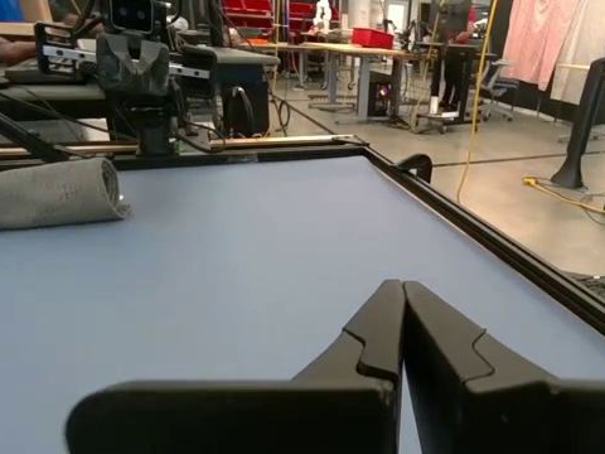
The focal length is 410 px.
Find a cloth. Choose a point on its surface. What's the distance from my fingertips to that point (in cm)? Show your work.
Where the fingertips would meet: at (399, 298), depth ≈ 10.9 cm
Cloth: at (62, 193), depth ≈ 46.4 cm
Forward = object depth - fingertip depth = 46.4 - 10.9 = 35.5 cm
Right of the fingertips ≈ -35.2 cm
Down from the fingertips ≈ -5.9 cm
Straight-line distance = sqrt(forward^2 + right^2 + down^2) = sqrt(35.5^2 + (-35.2)^2 + (-5.9)^2) = 50.3 cm
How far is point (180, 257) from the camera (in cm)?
42.3
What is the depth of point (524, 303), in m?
0.383
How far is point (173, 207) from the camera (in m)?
0.541
